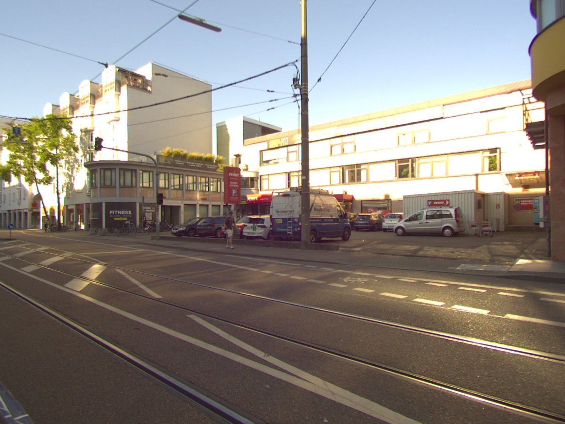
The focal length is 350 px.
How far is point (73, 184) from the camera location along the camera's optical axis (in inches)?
1840

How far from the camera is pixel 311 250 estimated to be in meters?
11.5

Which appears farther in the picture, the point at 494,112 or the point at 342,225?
the point at 494,112

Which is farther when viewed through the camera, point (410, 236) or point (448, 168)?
point (448, 168)

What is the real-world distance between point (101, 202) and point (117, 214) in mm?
2289

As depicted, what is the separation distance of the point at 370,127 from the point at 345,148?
3.12 m

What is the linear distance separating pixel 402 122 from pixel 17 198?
2622 inches

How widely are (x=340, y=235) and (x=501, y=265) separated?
735 cm

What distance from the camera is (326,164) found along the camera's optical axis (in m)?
37.9

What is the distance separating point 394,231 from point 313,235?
4.03 meters

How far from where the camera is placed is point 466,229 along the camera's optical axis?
16.7 metres

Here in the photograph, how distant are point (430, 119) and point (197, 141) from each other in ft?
92.8

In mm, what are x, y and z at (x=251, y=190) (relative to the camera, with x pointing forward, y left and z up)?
(40814, 3589, 2364)

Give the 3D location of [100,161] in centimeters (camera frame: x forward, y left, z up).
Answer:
(3220, 1686, 457)

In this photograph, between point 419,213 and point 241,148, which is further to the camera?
point 241,148

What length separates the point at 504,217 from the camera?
82.3ft

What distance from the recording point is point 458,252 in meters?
10.2

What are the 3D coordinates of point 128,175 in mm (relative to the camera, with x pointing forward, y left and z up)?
(32822, 14531, 3380)

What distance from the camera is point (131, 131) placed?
127 feet

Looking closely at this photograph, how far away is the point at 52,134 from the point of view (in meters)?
41.1

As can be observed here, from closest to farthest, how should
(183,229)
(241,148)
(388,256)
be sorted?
(388,256) → (183,229) → (241,148)

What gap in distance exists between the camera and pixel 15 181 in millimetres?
62405

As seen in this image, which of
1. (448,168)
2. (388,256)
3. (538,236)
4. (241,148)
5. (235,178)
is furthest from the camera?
(241,148)
